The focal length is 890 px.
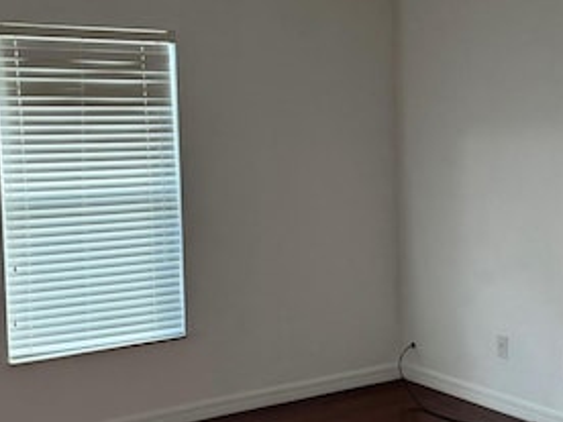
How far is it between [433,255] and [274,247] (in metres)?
0.89

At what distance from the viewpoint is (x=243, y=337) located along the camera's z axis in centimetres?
451

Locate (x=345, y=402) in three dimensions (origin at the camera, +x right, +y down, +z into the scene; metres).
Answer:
(0.34, 1.00, 4.66)

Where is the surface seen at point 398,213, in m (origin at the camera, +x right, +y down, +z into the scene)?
(0.66, 0.01, 5.00)

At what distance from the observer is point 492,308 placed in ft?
14.7

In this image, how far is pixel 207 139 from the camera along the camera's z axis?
434 cm

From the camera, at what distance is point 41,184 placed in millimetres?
3941

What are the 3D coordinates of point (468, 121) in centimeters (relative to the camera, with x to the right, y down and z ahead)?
(95, -46, 451)

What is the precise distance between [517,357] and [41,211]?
237 centimetres

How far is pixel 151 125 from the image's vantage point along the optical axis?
4205mm

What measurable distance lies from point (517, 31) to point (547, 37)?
0.18 m

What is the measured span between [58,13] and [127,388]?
1.76m

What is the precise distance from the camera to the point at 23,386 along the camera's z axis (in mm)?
3941

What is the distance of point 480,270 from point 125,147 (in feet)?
6.17

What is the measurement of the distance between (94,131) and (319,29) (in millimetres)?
1351

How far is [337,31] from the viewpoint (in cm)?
471

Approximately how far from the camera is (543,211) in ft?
13.6

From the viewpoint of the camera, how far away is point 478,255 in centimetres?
453
